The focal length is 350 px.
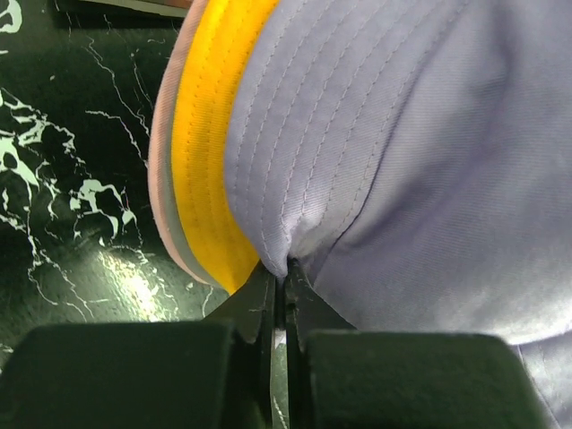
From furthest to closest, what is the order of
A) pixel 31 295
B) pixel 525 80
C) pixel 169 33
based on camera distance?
pixel 169 33
pixel 31 295
pixel 525 80

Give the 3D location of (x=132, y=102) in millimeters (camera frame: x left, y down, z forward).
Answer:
(109, -79, 247)

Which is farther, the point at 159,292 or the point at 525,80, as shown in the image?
the point at 159,292

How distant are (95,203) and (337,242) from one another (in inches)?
7.19

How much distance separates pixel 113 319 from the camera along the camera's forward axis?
0.247 m

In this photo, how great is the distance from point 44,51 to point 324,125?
0.201 metres

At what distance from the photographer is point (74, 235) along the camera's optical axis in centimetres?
22.9

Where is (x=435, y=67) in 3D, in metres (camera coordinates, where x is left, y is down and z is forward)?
(-0.050, -0.049, 0.117)

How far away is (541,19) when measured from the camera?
11.1 centimetres

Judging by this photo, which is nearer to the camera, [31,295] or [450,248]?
[450,248]

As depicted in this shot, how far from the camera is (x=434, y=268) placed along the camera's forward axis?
11.9 centimetres

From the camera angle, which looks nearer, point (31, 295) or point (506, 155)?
point (506, 155)

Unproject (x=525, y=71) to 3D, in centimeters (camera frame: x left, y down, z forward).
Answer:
(-7.8, -4.6, 11.2)

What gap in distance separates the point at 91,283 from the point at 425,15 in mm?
244

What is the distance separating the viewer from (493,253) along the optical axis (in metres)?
0.114

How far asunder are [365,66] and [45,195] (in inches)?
8.19

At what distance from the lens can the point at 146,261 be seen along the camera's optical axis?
10.22 inches

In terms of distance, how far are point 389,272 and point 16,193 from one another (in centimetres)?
21.9

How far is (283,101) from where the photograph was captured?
0.382 feet

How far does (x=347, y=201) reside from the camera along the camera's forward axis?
12.4 centimetres

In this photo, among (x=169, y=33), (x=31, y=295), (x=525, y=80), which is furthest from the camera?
(x=169, y=33)

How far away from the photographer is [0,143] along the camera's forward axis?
20.3cm

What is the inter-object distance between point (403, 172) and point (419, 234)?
22 mm
